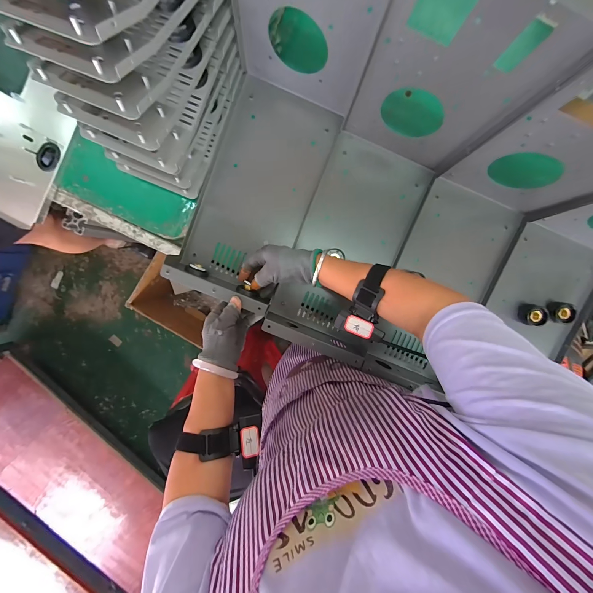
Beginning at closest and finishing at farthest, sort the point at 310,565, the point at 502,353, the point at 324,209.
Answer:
1. the point at 310,565
2. the point at 502,353
3. the point at 324,209

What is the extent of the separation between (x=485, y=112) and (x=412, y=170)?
0.150m

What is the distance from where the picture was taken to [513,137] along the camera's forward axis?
33.8cm

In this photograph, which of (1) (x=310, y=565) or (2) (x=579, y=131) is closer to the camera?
(1) (x=310, y=565)

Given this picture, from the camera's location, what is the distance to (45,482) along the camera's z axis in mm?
1171

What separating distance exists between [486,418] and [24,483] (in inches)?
69.96

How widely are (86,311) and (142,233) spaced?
106.2cm

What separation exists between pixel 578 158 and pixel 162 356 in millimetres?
1421

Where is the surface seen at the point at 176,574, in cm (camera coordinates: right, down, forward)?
(-11.0, 25.5, 24.7)

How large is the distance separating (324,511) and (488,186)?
51.6cm

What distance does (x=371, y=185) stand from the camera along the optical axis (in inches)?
18.96

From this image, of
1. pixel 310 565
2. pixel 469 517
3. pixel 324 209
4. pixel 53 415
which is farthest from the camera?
pixel 53 415

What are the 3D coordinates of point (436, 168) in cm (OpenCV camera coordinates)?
(24.3, -22.3, 46.7)

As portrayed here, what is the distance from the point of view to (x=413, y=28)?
0.277 meters

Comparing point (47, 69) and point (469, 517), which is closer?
point (469, 517)

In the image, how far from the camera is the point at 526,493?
0.517ft

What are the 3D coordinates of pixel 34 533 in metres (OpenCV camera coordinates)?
(-0.773, 0.701, 0.795)

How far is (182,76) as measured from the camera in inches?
12.89

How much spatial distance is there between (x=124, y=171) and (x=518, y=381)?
58.0 centimetres

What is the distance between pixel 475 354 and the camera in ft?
0.780

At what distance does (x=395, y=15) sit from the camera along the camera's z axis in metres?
0.272

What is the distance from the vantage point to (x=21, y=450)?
116.5 centimetres

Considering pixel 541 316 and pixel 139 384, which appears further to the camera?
pixel 139 384
